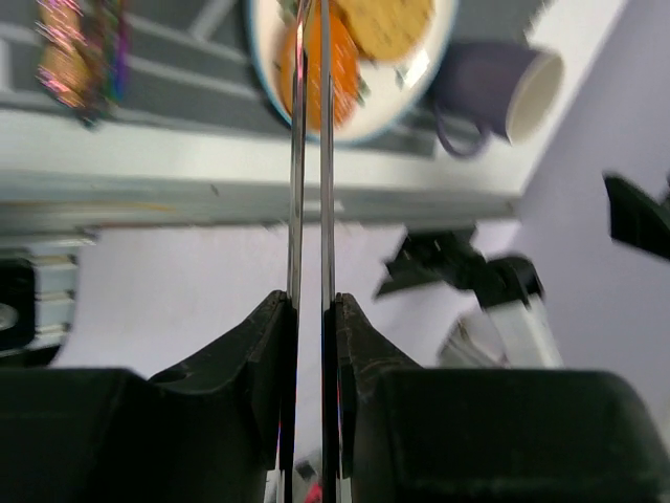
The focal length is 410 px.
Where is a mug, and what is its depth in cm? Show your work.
Location: (500, 86)
Opposite edges: (433, 99), (554, 99)
Span in pixels = 554 - 433 = 121 px
Physical span ≈ 11.2 cm
Depth = focal length × physical span / span in pixels = 410 × 11.2 / 121 = 38.0 cm
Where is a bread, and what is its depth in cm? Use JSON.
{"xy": [387, 28], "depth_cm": 30.8}
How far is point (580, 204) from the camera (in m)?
0.738
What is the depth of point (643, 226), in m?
0.339
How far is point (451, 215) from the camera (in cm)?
62.0
